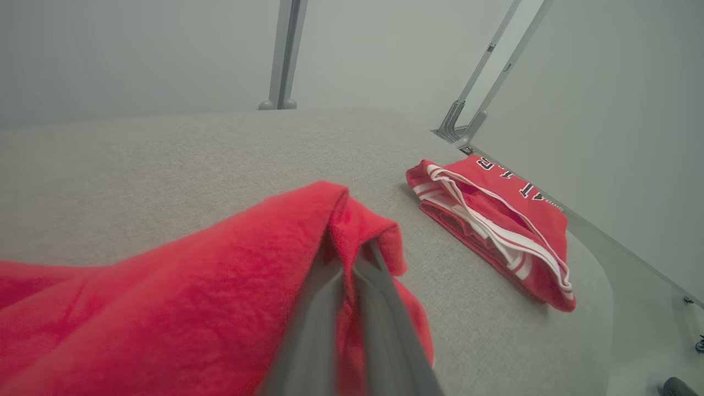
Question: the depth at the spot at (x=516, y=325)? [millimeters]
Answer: around 236 mm

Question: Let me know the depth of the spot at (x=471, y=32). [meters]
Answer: around 1.045 m

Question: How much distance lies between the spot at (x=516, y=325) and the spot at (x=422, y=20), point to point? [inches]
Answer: around 37.5 in

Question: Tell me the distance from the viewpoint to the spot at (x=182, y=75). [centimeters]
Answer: around 53.1 cm

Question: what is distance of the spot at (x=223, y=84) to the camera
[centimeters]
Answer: around 59.6 cm

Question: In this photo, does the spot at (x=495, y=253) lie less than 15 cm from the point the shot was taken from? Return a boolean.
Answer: false

